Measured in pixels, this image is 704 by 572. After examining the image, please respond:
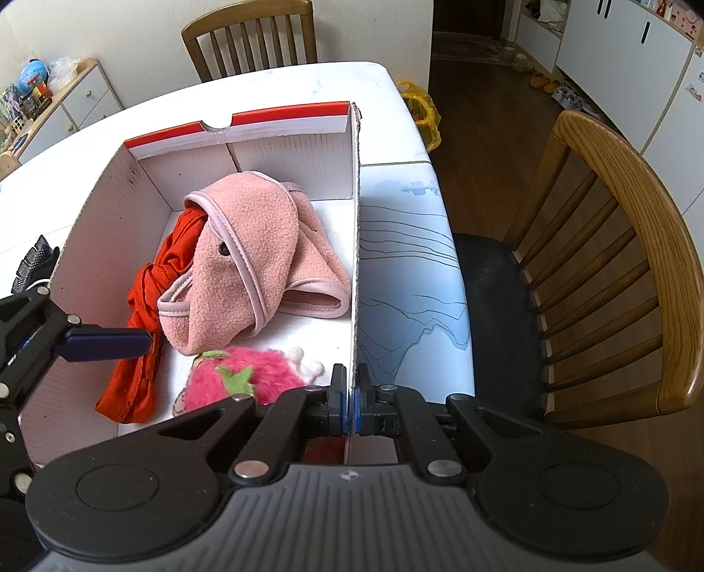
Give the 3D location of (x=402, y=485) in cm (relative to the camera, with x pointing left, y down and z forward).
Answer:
(-0.8, 3.6, 5.7)

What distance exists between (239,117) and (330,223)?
4.12 inches

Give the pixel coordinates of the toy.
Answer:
[247, 381]

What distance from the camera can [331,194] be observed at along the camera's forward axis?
24.1 centimetres

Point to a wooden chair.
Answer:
(616,229)

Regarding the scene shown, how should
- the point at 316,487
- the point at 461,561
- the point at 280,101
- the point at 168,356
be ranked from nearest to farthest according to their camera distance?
the point at 461,561 → the point at 316,487 → the point at 168,356 → the point at 280,101

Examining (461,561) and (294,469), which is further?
(294,469)

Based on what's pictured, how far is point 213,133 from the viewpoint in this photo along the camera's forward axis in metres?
0.183

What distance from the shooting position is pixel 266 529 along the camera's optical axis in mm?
44

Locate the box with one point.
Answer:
[354, 247]

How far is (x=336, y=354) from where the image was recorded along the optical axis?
0.194 m

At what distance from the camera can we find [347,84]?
314 mm

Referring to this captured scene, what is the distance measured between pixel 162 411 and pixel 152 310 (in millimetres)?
68

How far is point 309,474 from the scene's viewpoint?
0.200 ft

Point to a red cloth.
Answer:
(150,282)

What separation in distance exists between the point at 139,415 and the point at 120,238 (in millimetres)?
130

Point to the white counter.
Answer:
[308,84]

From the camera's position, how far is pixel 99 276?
170mm

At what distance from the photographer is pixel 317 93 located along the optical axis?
0.313 meters

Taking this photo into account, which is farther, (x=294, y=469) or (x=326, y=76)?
(x=326, y=76)

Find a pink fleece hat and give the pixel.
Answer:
(260, 255)

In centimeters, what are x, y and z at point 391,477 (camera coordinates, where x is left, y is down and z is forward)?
(-0.6, 3.5, 6.0)

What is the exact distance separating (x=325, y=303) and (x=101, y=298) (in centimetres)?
16.4
